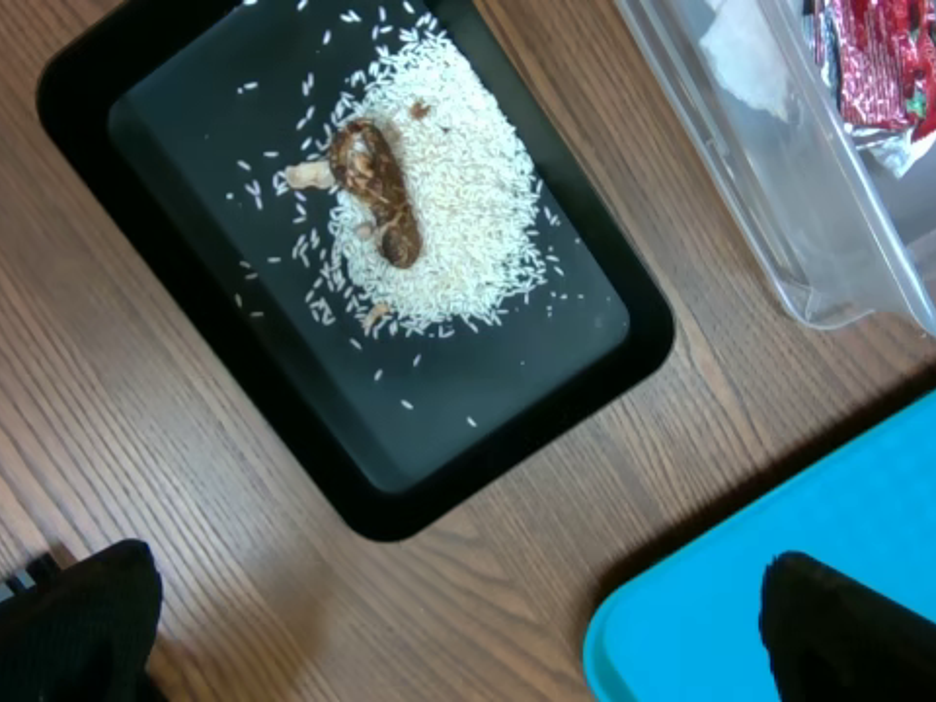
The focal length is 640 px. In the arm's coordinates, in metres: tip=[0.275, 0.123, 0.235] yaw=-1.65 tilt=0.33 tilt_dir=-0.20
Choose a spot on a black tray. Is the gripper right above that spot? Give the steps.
Black tray: at (153, 123)
Where the gripper would land: (443, 358)
Offset right in the picture ≈ -0.146 m
Offset up in the picture ≈ 0.118 m
Picture right, in the arm's axes = (cos(yaw), sin(yaw)) = (cos(-1.65), sin(-1.65)) = (-0.079, -0.997)
Picture up, in the arm's axes = (-sin(yaw), cos(yaw)) = (0.997, -0.079)
Move = offset right × picture right + offset up × picture up = -0.146 × (-0.079, -0.997) + 0.118 × (0.997, -0.079) = (0.129, 0.136) m
Target = tip + move = (0.275, 0.123) + (0.129, 0.136) = (0.404, 0.259) m
Distance to move = √(0.129² + 0.136²) = 0.187 m
Lined up (within 0.02 m)? 0.187 ≥ 0.02, so no
